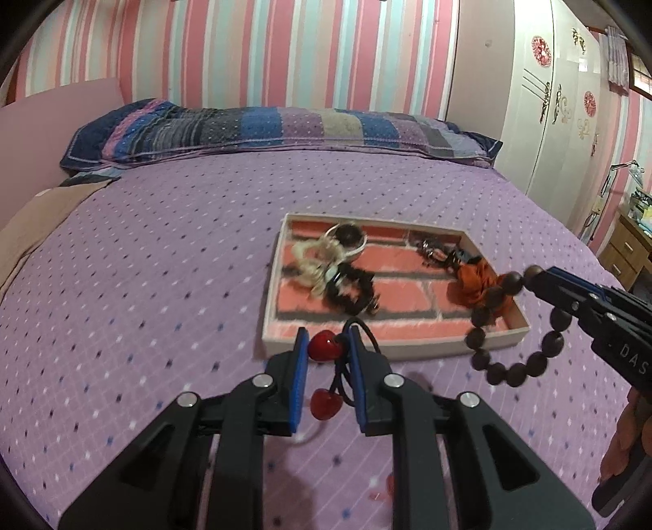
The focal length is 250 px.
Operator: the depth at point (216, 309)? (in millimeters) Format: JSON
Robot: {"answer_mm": 277}
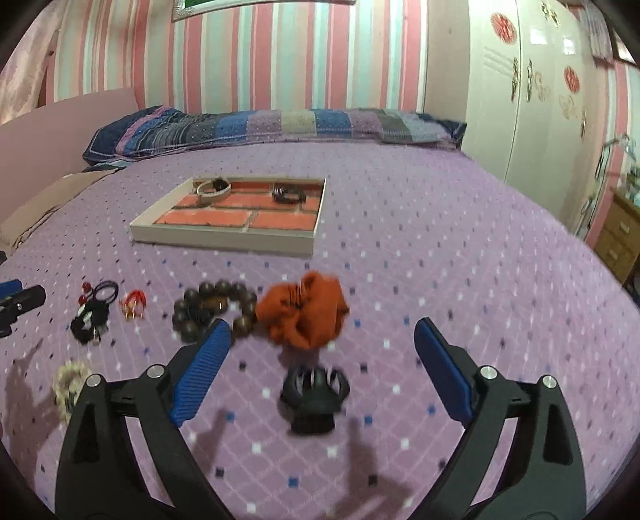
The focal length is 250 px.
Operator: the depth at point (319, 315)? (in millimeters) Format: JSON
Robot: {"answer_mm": 175}
